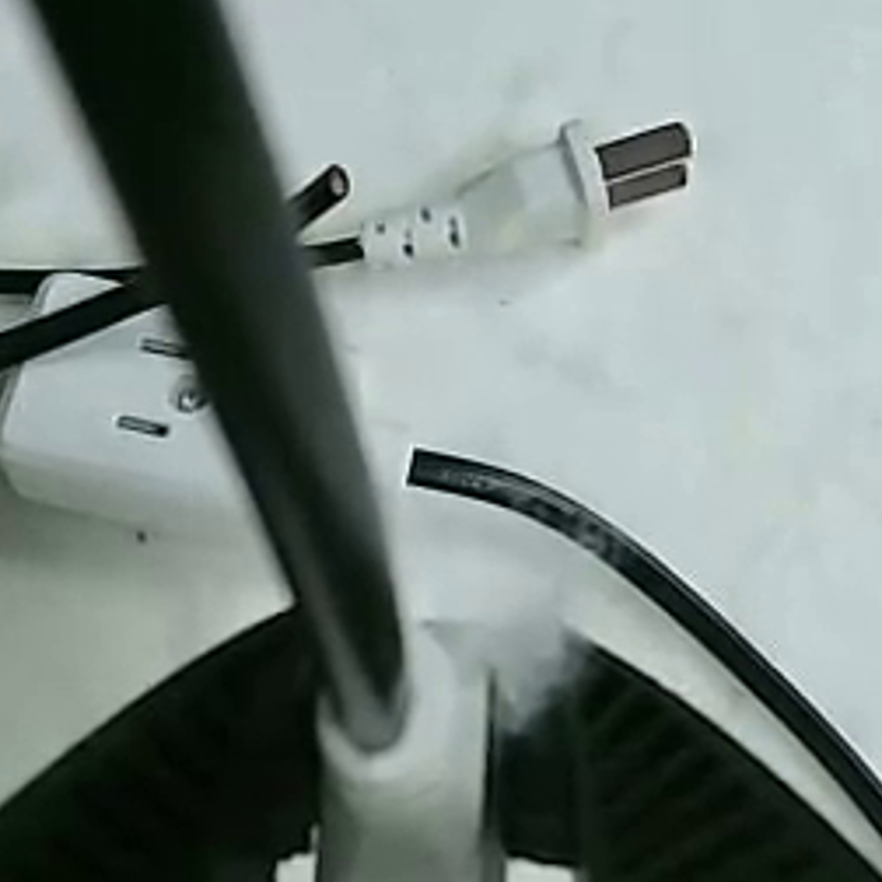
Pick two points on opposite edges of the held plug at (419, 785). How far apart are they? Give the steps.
True size ~ 1.3 cm
Opposite edges: (320, 785), (488, 785)
Size in pixels = 488 - 320 = 168 px
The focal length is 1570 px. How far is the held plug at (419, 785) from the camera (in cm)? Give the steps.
Depth = focal length * true size / size in pixels = 1570 * 1.3 / 168 = 12.1 cm
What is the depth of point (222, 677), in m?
0.123
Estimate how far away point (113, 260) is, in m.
0.239
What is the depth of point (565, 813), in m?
0.117
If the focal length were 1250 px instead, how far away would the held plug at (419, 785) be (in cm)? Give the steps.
Depth = focal length * true size / size in pixels = 1250 * 1.3 / 168 = 9.7 cm
